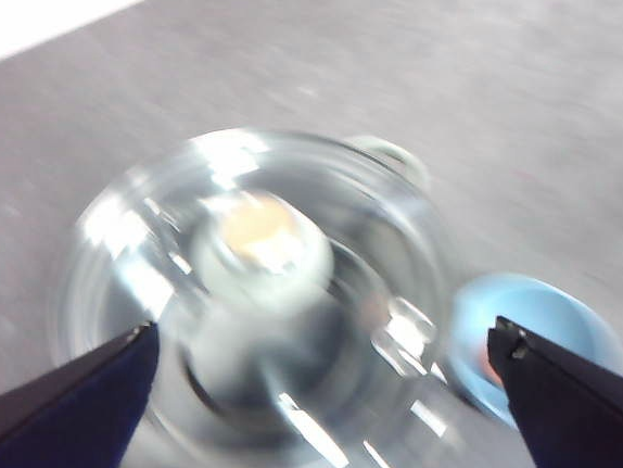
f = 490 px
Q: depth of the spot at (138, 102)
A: Around 56.4cm.
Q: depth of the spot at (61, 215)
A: Around 48.4cm.
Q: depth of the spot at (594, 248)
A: Around 46.9cm.
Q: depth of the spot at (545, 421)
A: Around 8.9cm.
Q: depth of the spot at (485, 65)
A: Around 60.5cm.
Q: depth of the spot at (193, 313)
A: Around 37.6cm.
